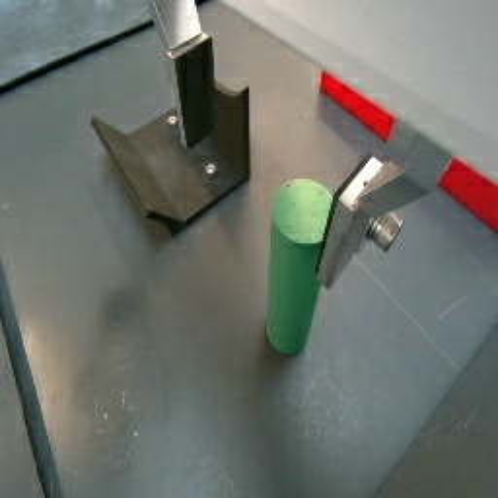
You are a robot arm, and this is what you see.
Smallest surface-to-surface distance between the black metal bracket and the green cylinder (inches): 3.9
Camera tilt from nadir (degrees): 36
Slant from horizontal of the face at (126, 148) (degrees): 49
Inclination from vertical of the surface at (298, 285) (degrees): 0
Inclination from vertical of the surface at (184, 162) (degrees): 89
